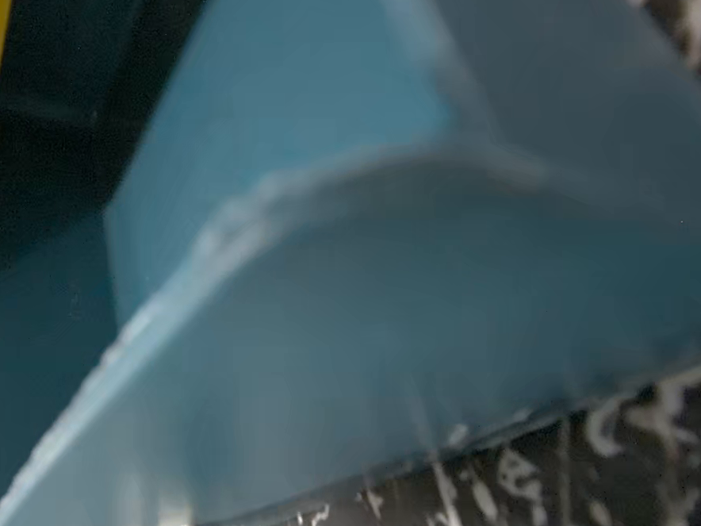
- Depth reading at the spot at pixel [603, 454]? In inches, please. Reply in plain English.
- It's 3.2 inches away.
- depth from camera for the spot at pixel [646, 520]
In inches, please. Reply in plain English.
- Roughly 3.1 inches from the viewpoint.
- what is distance of the spot at pixel [354, 514] to the camera
In inches, please. Reply in plain English.
- Depth: 4.4 inches.
